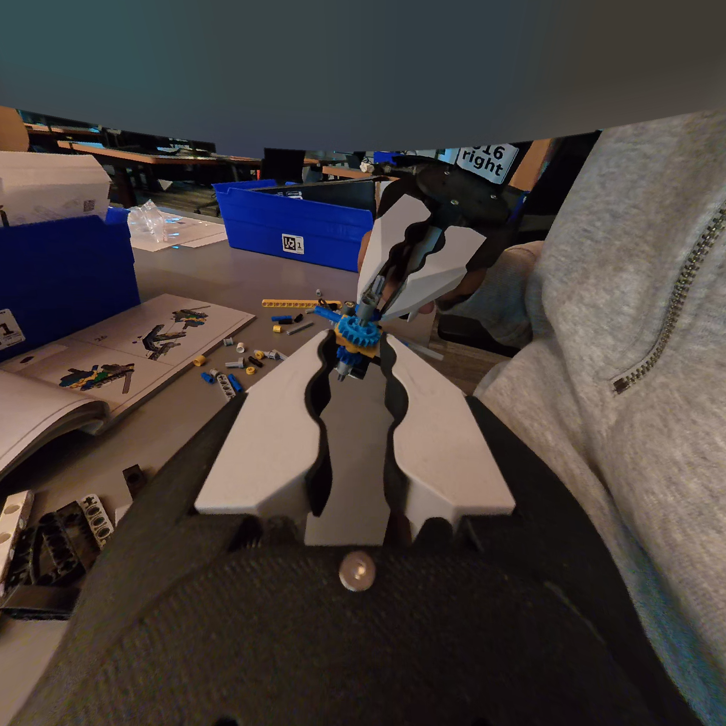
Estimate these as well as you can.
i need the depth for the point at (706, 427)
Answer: 10.4cm.
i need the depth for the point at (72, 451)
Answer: 19.3cm.
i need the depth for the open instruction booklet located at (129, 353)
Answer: 27.4cm.
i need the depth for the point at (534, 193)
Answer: 145.4cm.
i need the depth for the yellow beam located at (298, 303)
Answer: 39.5cm.
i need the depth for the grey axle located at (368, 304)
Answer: 14.6cm.
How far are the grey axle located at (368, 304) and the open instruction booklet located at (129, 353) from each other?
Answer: 24.9cm.
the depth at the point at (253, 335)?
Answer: 33.0cm.
